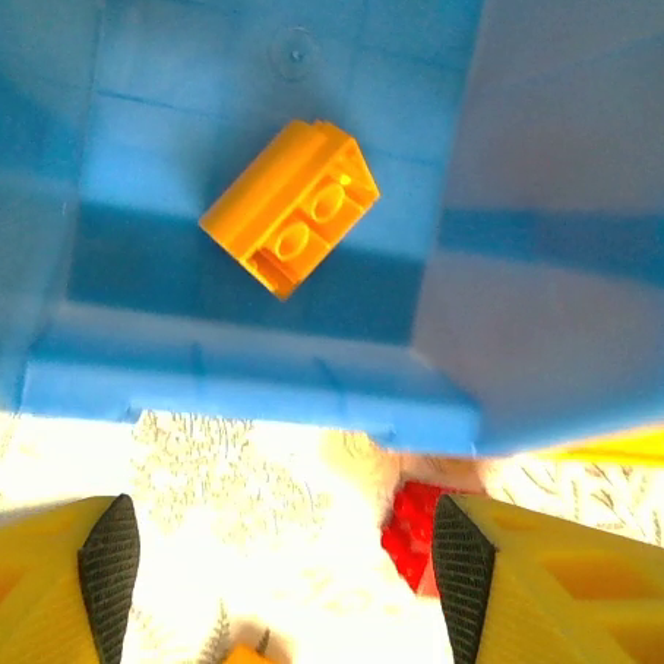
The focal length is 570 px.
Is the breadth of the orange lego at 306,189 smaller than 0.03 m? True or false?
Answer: False
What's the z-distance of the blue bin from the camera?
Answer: 0.151 m
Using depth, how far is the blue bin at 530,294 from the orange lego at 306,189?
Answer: 0.067 m
